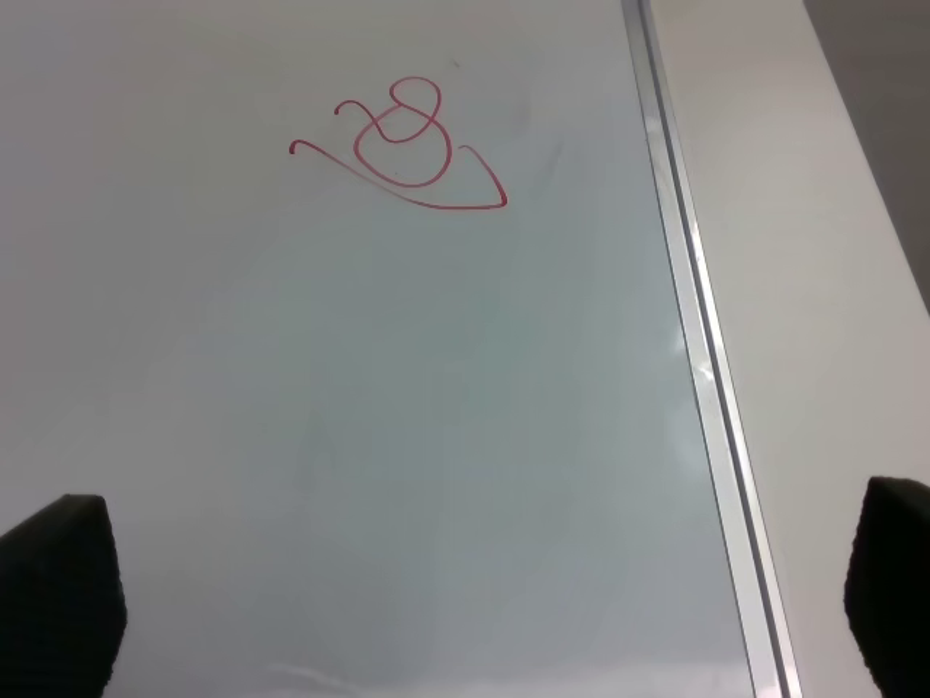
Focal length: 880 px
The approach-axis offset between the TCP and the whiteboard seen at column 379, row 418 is 31.1 cm.
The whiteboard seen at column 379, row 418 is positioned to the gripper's left.
